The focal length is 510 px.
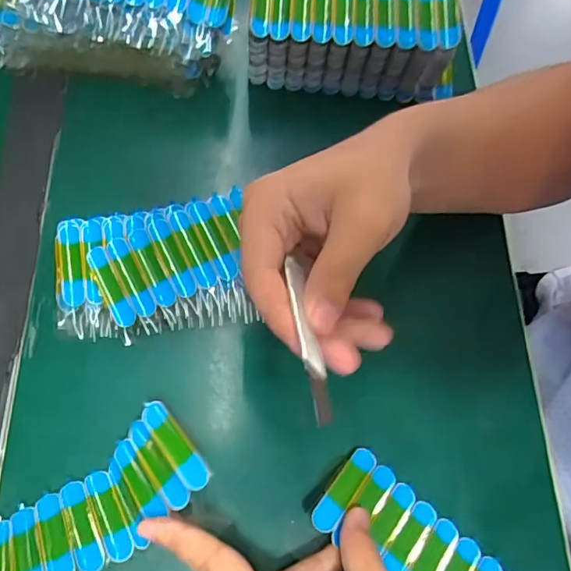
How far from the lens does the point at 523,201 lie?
0.41 m

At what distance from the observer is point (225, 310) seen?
346 mm

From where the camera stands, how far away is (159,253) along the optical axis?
1.146 feet

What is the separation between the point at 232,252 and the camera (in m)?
0.35

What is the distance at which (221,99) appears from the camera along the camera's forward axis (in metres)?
0.45

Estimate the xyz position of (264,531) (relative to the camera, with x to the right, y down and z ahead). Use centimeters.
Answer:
(-1.3, 15.0, 29.4)

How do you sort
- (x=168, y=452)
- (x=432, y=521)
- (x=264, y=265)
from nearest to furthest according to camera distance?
(x=264, y=265) → (x=168, y=452) → (x=432, y=521)

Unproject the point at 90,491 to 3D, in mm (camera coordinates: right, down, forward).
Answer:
(-117, 123, 283)

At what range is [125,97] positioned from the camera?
0.43 m

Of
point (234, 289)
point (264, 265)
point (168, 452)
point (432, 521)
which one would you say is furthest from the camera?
point (234, 289)

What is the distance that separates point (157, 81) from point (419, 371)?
30.8 centimetres

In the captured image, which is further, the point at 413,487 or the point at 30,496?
the point at 413,487

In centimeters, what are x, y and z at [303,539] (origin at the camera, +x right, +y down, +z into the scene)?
(1.0, 15.3, 29.3)

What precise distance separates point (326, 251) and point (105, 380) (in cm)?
17.5

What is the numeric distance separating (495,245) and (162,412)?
273 mm

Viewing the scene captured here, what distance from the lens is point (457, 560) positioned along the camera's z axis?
293 mm

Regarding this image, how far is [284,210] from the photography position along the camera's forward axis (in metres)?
0.25

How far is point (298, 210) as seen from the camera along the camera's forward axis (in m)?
0.26

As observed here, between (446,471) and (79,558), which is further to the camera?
(446,471)

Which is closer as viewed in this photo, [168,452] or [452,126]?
[168,452]

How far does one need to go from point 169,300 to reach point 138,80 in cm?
20.4

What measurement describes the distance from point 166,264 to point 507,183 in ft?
0.80

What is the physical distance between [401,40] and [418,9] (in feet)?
0.15
